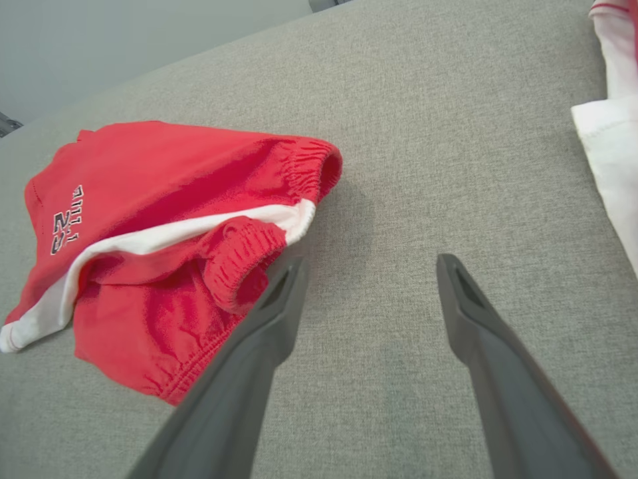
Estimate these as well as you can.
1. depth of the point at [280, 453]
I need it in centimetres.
Looks like 17.0 cm.
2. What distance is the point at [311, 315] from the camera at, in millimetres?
Estimated at 186 mm.
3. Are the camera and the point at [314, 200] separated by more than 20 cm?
no
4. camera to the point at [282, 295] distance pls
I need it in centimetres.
Approximately 9.2 cm.
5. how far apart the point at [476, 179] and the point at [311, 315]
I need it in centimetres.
Roughly 12.2 cm.
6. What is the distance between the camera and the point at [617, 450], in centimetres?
About 11.4 cm from the camera.
